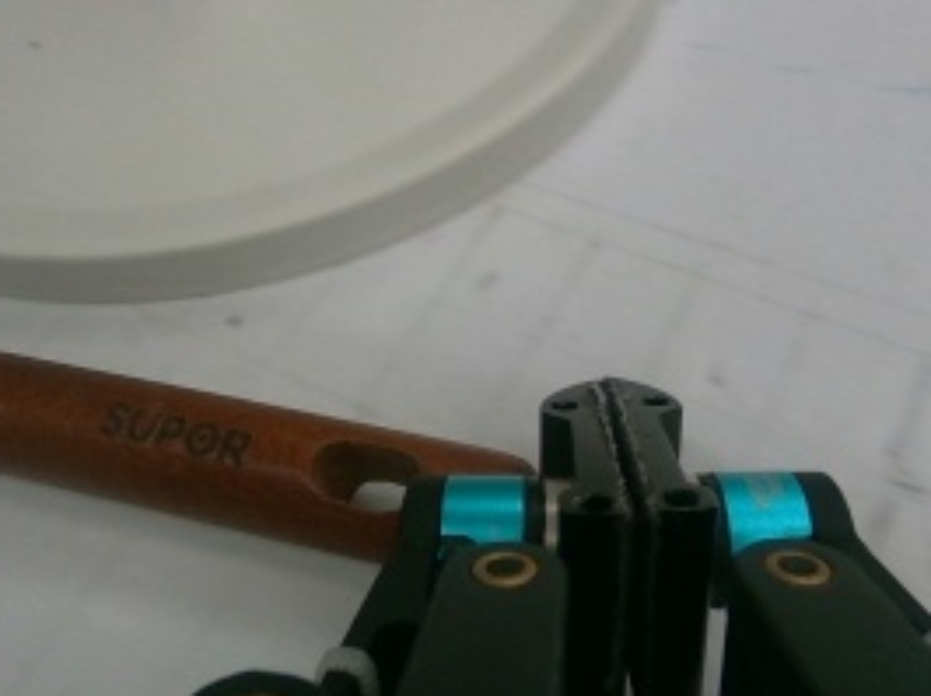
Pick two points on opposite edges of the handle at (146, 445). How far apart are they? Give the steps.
Real size ≈ 1.7 cm
Edges: (135, 503), (158, 386)
Size in the image = √((158 - 135)² + (503 - 386)²) = 119 px
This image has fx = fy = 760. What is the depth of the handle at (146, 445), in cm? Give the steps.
Depth = focal length × real size / size in the image = 760 × 1.7 / 119 = 10.9 cm
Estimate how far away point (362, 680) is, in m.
0.063
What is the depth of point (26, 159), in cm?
13.9
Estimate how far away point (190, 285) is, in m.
0.133
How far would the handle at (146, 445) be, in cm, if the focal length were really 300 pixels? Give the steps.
Depth = focal length × real size / size in the image = 300 × 1.7 / 119 = 4.3 cm
